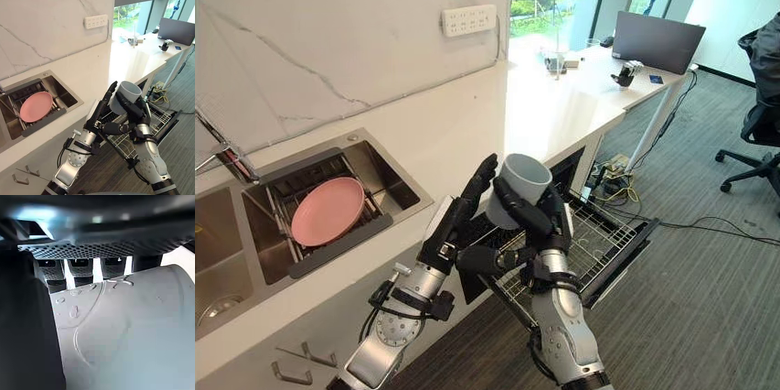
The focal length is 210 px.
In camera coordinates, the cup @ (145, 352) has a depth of 8 centimeters.
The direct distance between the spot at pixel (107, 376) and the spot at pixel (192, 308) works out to 5 centimeters.
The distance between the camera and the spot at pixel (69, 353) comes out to 9 centimeters.
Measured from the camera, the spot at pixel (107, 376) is 8 centimeters away.
